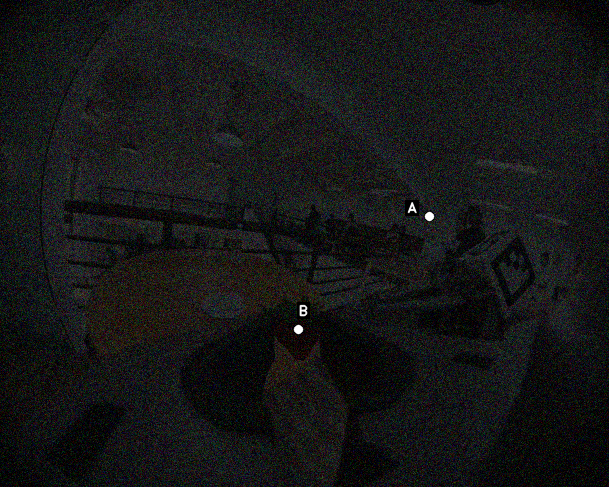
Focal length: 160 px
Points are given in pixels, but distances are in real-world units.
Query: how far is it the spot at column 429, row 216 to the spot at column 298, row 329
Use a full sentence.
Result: The 3D distance between the spot at column 429, row 216 and the spot at column 298, row 329 comes to 6.25 m.
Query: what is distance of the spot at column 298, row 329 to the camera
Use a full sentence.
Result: In camera coordinates, the spot at column 298, row 329 has a depth of 0.11 m.
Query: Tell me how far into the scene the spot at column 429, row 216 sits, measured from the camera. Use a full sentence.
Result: Judging by eye, the spot at column 429, row 216 is 4.58 m from the camera.
